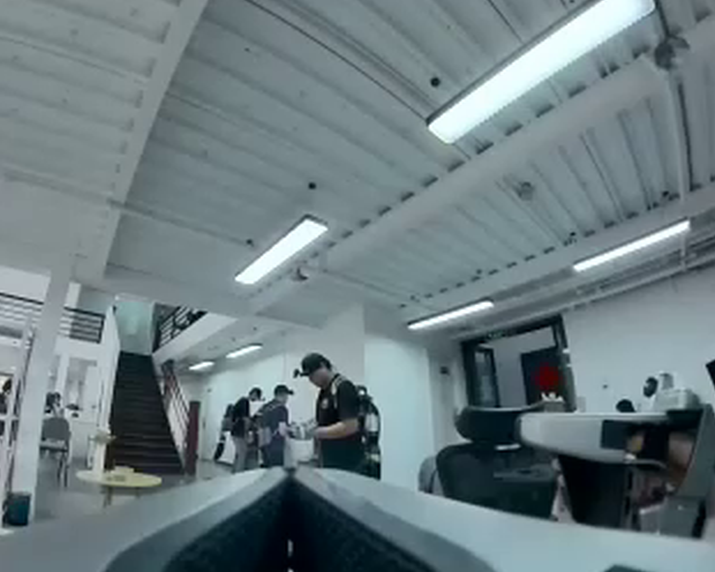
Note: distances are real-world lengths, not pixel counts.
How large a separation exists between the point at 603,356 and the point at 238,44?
5.472 meters

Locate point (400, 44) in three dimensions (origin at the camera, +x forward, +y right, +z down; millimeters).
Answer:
(1648, 263, -1258)

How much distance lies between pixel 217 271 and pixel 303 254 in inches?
40.81

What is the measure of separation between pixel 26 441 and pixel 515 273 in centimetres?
557.4

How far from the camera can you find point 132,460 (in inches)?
171.61

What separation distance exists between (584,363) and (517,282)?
6.087ft

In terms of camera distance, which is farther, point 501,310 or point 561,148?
point 501,310

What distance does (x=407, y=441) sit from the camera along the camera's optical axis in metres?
4.477

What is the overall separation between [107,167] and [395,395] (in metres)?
4.166

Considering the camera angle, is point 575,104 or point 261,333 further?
point 261,333

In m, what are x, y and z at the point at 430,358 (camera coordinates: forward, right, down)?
(5.187, 1.103, 1.079)

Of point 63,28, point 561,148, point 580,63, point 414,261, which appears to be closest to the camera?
point 63,28

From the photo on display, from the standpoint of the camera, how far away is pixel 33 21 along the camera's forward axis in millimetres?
1035

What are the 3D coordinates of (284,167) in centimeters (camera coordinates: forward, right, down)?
(239.9, -50.5, -86.6)

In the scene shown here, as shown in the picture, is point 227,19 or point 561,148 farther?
point 561,148

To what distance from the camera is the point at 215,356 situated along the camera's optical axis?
5192 millimetres

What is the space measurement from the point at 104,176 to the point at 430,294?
3.996 metres

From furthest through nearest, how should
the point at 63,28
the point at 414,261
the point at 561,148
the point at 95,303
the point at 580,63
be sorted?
the point at 95,303 > the point at 414,261 > the point at 561,148 > the point at 580,63 > the point at 63,28

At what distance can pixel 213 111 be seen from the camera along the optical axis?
186.6 cm

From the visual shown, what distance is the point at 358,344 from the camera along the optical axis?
4.518 metres

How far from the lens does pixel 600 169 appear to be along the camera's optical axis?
103.77 inches

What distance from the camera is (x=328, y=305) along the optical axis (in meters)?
4.760

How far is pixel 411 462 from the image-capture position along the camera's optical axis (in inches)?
173.94
